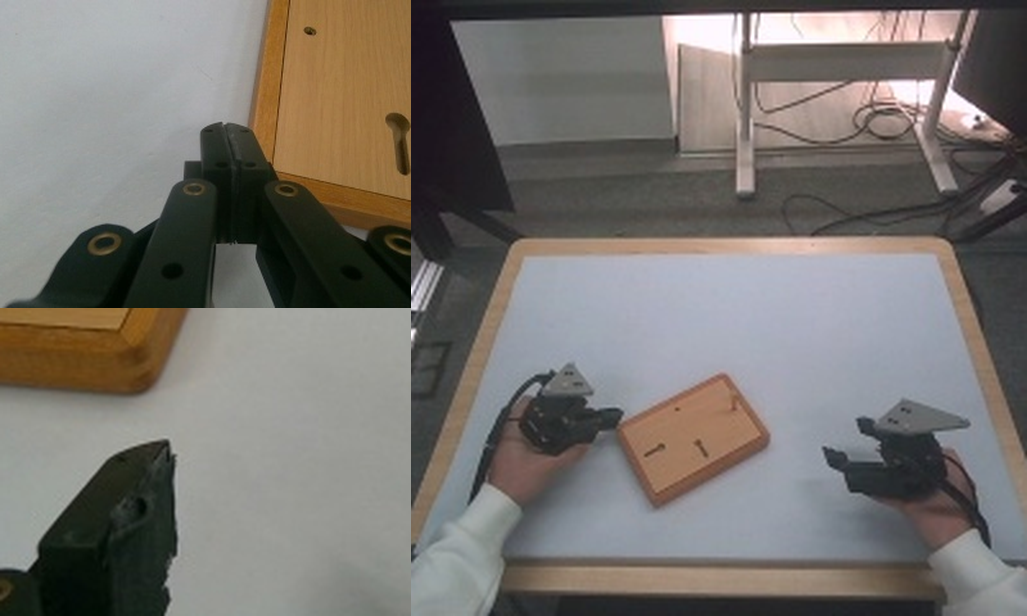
closest to lens, pixel column 88, row 548 or pixel column 240, row 496	pixel column 88, row 548
pixel column 340, row 427 z distance from camera	16.9cm
pixel column 93, row 501 to pixel column 137, row 573 straight line	1.2cm
depth reading for pixel column 299, row 394	17.9cm
